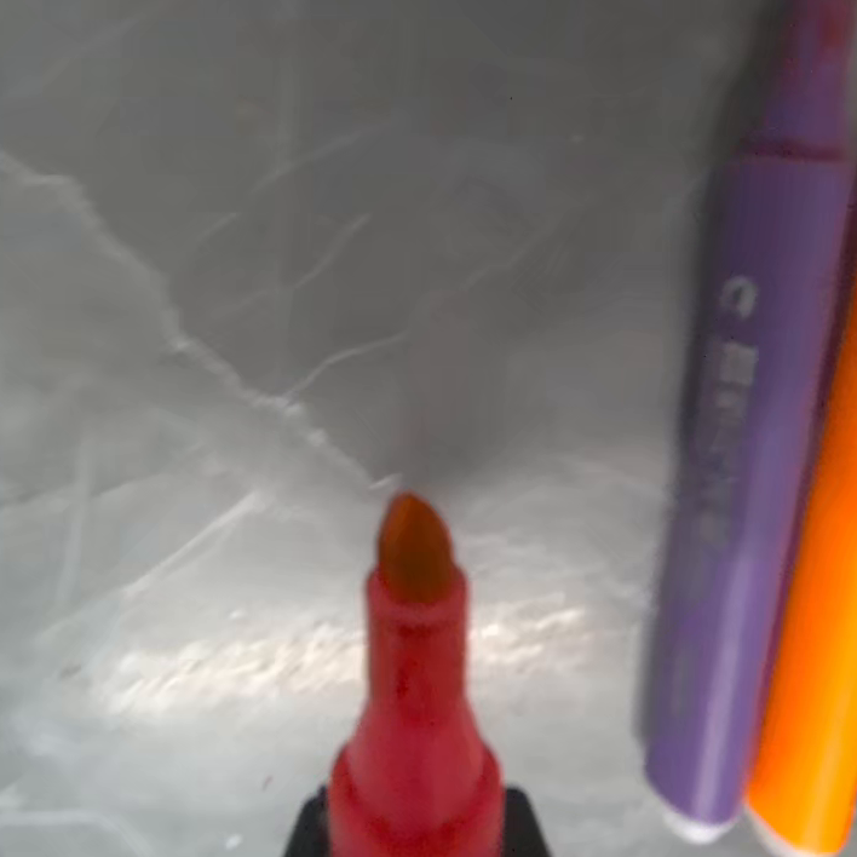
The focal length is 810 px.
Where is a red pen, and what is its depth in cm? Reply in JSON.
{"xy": [412, 782], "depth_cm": 6.5}
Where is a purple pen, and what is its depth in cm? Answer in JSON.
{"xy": [783, 193], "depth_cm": 10.2}
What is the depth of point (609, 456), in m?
0.13
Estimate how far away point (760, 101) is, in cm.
11.1
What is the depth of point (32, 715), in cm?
14.0
